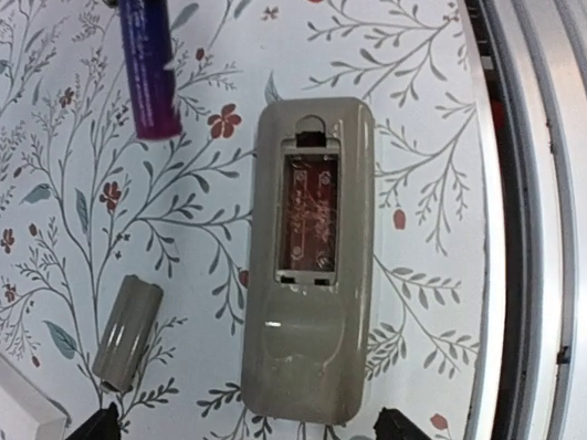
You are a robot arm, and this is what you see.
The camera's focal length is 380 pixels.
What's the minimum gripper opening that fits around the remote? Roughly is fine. Approx. 47 mm
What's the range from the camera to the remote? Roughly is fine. Approx. 132 mm
